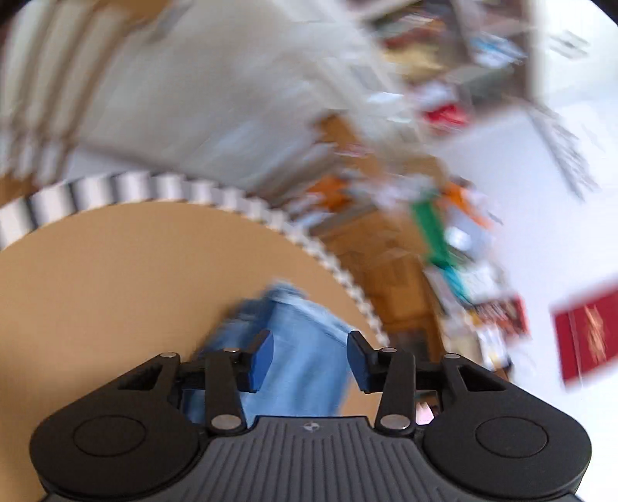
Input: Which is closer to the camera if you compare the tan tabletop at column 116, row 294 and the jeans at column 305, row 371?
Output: The tan tabletop
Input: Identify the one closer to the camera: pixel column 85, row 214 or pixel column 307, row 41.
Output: Pixel column 85, row 214
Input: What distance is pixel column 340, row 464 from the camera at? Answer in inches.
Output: 1.9 inches
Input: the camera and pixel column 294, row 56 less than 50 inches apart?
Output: Yep
